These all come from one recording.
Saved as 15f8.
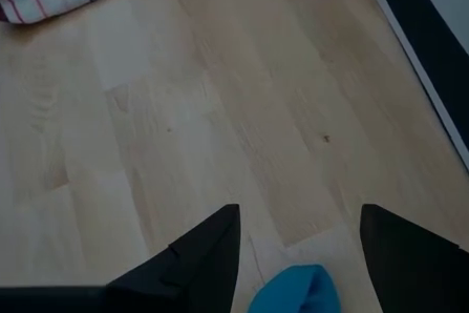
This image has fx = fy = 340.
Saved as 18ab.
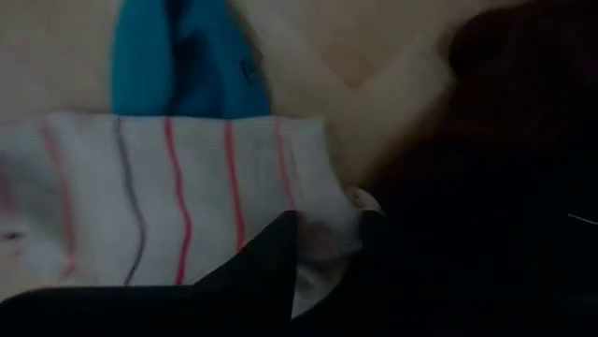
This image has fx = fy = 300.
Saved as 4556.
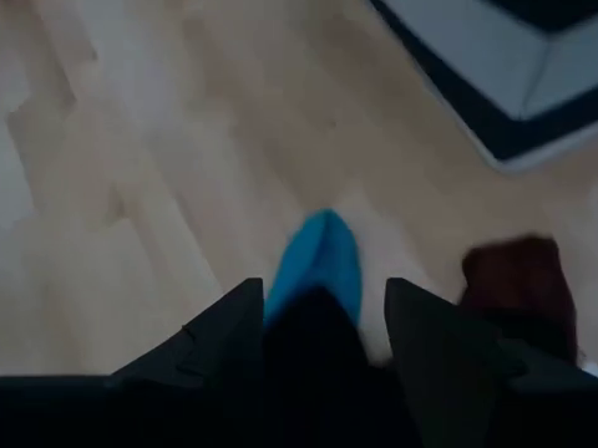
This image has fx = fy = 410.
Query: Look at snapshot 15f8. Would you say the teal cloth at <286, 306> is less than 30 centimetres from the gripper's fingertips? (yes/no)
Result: yes
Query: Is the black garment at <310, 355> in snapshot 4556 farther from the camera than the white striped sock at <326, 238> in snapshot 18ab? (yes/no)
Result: yes
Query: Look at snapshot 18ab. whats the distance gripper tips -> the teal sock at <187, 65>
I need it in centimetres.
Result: approximately 7.4 centimetres
